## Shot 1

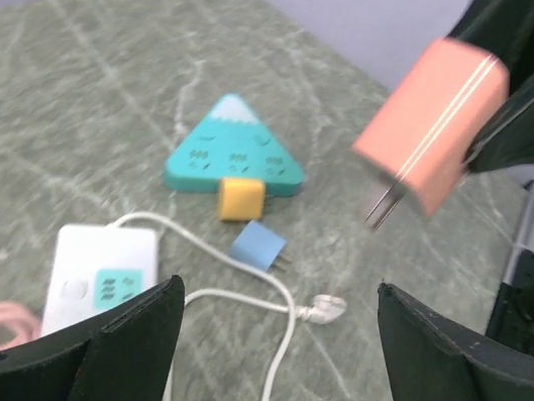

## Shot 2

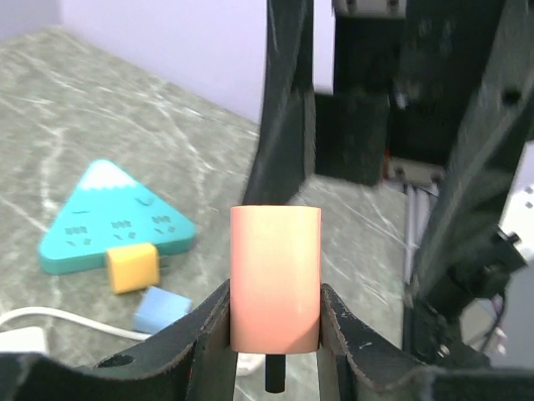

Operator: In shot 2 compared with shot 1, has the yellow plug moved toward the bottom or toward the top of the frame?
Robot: toward the bottom
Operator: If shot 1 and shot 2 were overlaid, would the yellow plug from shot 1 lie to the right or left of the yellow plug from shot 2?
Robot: right
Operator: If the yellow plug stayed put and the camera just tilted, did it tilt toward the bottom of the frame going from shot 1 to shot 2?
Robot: no
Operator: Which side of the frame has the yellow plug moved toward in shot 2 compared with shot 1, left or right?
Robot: left
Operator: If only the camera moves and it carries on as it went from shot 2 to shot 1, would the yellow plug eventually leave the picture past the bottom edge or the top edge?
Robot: the top edge
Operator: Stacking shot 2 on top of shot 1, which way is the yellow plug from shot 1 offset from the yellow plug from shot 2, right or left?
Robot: right
